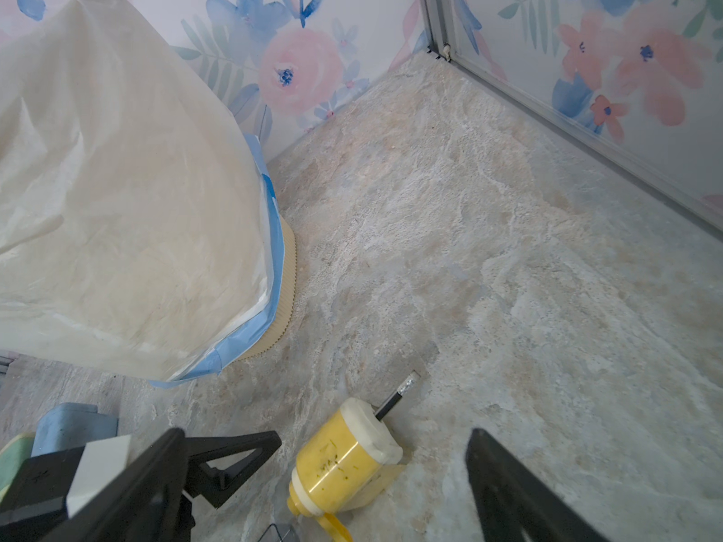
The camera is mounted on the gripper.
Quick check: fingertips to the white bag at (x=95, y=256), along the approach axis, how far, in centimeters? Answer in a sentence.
To be level with the white bag at (x=95, y=256), the gripper must still advance 11.3 centimeters.
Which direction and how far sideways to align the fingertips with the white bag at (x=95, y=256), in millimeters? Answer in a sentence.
The left-right offset of the white bag at (x=95, y=256) with respect to the end effector is 151 millimeters left.
